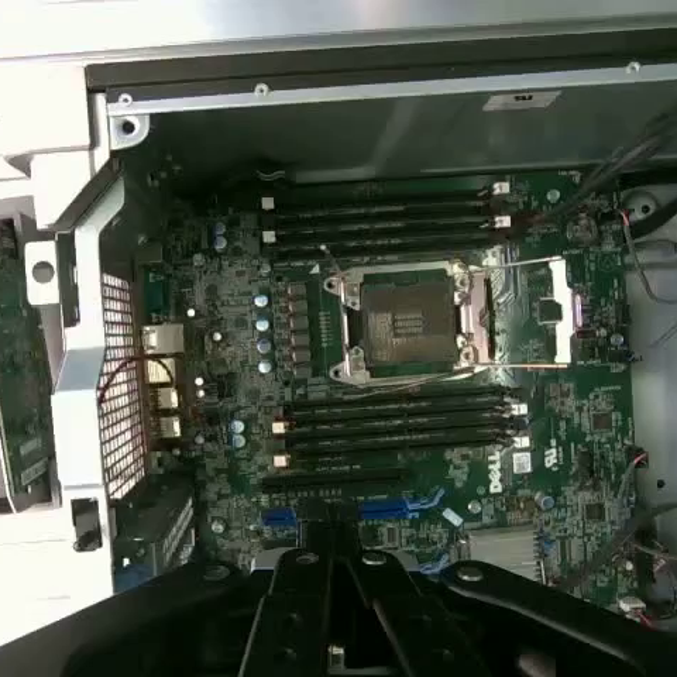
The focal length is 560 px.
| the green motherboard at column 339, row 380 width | 28.8cm. |
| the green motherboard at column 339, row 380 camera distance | 35.3cm. |
